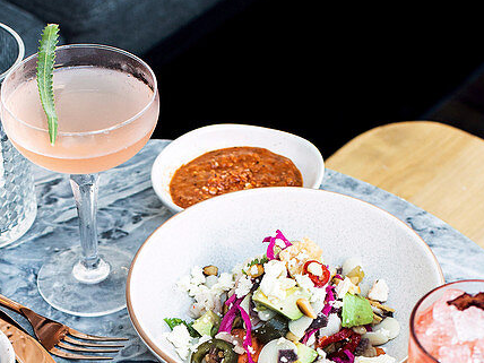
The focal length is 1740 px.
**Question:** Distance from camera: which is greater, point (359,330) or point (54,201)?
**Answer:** point (54,201)

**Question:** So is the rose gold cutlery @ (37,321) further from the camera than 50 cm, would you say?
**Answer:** yep

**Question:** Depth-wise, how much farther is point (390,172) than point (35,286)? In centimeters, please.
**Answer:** approx. 26.0 cm

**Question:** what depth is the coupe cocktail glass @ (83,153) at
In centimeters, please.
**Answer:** approx. 102.9 cm

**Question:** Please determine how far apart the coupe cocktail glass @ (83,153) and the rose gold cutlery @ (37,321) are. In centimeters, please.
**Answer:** approx. 10.8 cm

